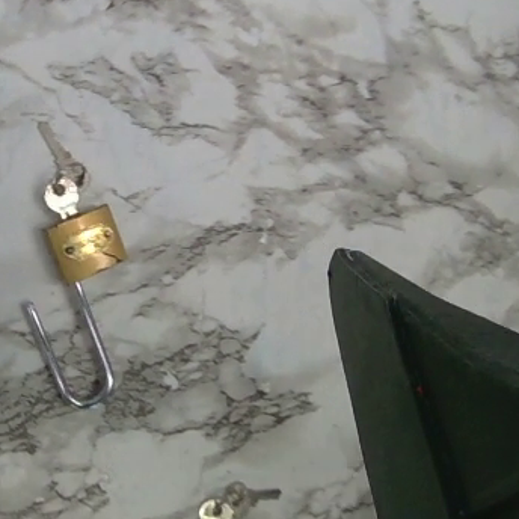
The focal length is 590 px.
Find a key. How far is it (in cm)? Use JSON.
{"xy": [216, 513], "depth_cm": 28.1}
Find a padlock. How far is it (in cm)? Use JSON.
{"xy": [85, 242], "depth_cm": 24.8}
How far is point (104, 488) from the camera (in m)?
0.255
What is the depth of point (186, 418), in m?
0.278
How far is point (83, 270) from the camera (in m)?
0.248
